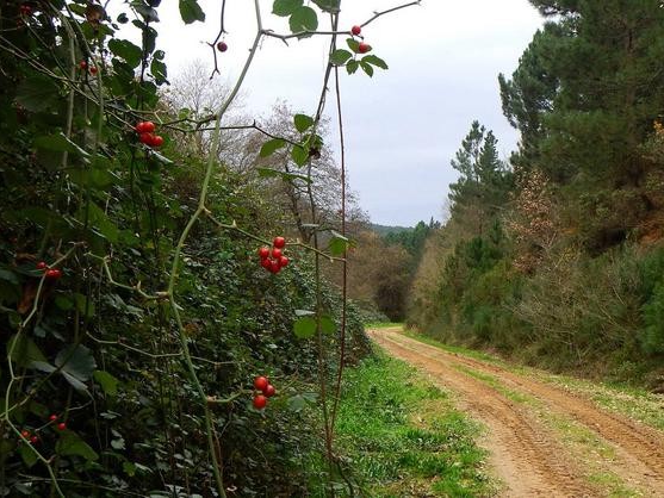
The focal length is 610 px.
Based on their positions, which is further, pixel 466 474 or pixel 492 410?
pixel 492 410

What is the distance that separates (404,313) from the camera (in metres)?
50.9

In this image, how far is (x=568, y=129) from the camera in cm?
1719

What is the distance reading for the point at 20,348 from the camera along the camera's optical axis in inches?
49.3

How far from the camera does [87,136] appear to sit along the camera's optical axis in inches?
56.6

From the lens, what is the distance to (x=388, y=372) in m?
14.9

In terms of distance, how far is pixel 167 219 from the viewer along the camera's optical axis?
213 cm

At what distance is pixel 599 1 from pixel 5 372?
18.9 meters

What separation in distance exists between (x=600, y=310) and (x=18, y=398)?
51.1 feet

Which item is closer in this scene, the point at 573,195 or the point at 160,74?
the point at 160,74

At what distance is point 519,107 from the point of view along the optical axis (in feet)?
95.8

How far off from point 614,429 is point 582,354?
766 cm

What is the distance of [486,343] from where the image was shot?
23.7 m

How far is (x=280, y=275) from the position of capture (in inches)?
310

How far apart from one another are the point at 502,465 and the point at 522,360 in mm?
12585

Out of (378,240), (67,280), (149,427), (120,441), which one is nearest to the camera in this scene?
(67,280)

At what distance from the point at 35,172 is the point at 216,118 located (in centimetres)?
137

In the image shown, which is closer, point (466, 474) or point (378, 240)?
point (466, 474)

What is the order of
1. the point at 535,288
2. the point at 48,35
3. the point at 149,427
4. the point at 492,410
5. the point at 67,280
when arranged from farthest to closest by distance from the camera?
the point at 535,288, the point at 492,410, the point at 149,427, the point at 67,280, the point at 48,35

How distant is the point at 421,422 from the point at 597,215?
38.1ft

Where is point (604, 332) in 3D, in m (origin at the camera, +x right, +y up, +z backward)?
(6.77, -2.09, -14.69)

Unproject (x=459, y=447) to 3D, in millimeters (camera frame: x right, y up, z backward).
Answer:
(1566, -2432, -7389)

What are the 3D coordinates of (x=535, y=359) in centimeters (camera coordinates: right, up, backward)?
(604, -327, -1771)
